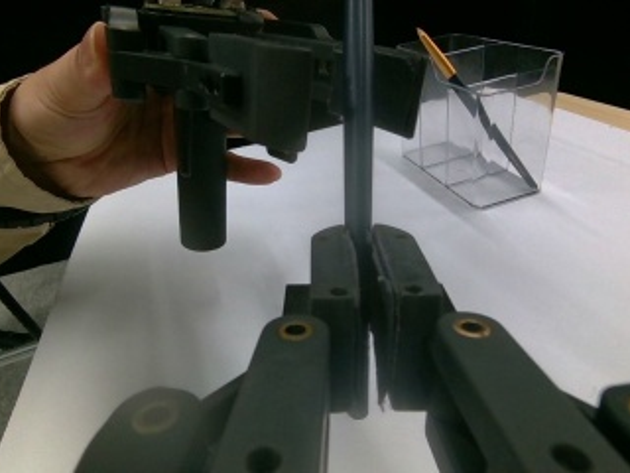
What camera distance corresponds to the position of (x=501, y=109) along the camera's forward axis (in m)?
0.282

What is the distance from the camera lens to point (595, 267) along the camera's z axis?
0.800ft

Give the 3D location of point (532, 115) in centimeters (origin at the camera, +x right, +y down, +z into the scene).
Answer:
(14.8, -8.2, 28.6)

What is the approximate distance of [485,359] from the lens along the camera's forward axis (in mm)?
61

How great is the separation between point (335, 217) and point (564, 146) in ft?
0.718

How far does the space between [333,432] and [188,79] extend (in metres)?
0.150

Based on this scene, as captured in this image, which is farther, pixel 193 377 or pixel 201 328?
pixel 201 328

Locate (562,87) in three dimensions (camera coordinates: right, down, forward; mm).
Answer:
(590, -355, 1003)

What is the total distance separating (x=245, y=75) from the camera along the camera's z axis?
99mm

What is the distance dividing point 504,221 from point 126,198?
35.2cm

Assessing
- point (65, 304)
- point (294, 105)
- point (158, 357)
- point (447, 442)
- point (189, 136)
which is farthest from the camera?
point (65, 304)

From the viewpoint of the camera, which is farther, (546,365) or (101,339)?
(101,339)

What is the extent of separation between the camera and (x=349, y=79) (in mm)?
87

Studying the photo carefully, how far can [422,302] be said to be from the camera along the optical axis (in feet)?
0.240

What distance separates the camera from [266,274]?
28.6 centimetres

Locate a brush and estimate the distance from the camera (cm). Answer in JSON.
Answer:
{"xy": [357, 119], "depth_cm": 8.8}

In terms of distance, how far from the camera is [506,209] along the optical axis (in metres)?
0.309

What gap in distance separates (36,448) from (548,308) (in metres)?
0.262
